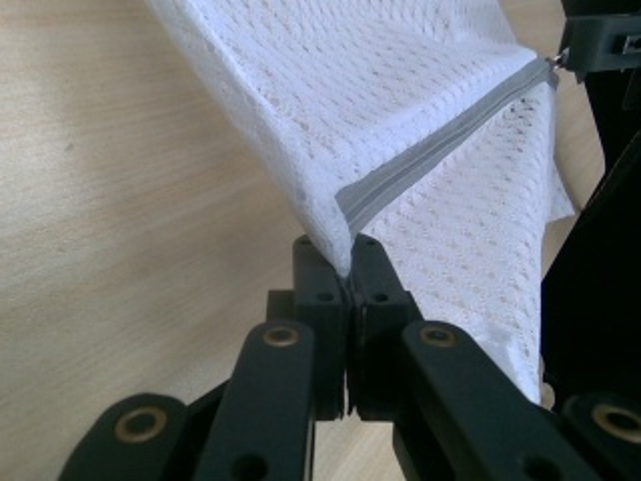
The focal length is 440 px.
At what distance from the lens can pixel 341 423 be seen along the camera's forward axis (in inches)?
6.27

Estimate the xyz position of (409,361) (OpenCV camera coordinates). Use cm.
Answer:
(1.4, 1.9, 6.8)

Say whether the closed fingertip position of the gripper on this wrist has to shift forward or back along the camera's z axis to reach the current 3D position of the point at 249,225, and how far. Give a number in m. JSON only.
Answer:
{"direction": "forward", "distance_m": 0.025}

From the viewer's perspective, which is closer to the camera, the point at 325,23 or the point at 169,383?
the point at 169,383

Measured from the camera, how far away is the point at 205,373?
0.121m

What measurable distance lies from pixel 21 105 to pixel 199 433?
8.5 cm

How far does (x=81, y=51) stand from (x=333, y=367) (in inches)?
3.89

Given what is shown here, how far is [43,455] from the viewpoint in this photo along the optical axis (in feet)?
0.294

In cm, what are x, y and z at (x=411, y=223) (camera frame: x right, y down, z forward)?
(3.7, -0.7, 18.4)

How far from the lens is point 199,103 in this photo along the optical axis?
0.130 m

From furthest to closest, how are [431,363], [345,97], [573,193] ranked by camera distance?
[573,193] > [345,97] > [431,363]

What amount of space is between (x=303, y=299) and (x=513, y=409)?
0.125 feet

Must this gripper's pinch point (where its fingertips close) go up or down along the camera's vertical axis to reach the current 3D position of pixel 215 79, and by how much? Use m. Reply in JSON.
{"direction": "up", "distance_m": 0.045}

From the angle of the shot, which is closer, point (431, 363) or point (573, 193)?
point (431, 363)

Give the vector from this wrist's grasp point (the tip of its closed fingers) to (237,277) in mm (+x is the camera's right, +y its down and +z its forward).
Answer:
(-28, 4, 19)

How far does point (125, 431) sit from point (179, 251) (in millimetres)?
72

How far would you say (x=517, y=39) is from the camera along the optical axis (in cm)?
36.9

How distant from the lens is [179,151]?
0.123m

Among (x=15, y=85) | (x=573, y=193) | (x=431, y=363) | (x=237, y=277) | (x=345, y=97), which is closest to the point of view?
(x=431, y=363)

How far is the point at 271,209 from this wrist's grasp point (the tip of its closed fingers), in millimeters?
42

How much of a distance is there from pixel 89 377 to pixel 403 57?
18.0 centimetres

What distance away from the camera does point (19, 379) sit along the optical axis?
8.8cm

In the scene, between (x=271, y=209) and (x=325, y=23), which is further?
(x=325, y=23)

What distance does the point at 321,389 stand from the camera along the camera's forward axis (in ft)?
0.255

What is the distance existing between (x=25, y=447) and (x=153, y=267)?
4.8 cm

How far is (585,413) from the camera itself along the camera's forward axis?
0.187ft

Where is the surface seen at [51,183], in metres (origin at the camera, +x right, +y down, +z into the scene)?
(-0.063, -0.013, 0.097)
